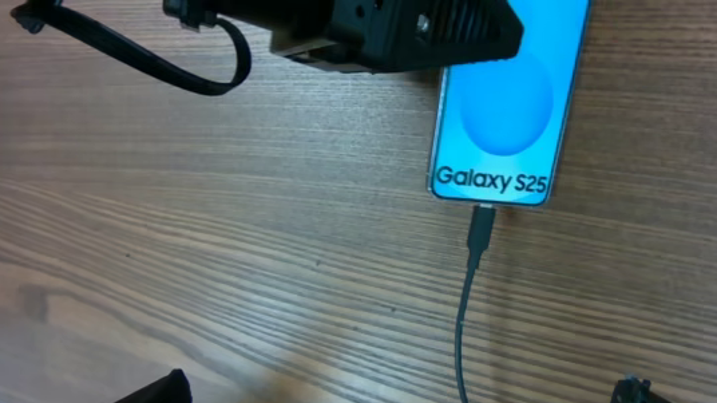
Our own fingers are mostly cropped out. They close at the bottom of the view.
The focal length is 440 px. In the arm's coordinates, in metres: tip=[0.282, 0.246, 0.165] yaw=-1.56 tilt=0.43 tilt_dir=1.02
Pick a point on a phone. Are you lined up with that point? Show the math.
Phone: pixel (506, 95)
Going straight down, the gripper lands at: (508, 241)
Gap right in the picture ≈ -0.003 m
Gap up in the picture ≈ 0.080 m
Picture right, in the arm's axes = (cos(yaw), sin(yaw)) = (cos(-1.56), sin(-1.56)) = (0.011, -1.000)
Picture up, in the arm's axes = (-sin(yaw), cos(yaw)) = (1.000, 0.011)
Move = gap right × picture right + gap up × picture up = -0.003 × (0.011, -1.000) + 0.080 × (1.000, 0.011) = (0.080, 0.004) m
Target = tip + move = (0.282, 0.246) + (0.080, 0.004) = (0.362, 0.250) m
Length of the move = √(0.080² + 0.004²) = 0.080 m
Lined up (within 0.02 m)? 0.080 ≥ 0.02, so no
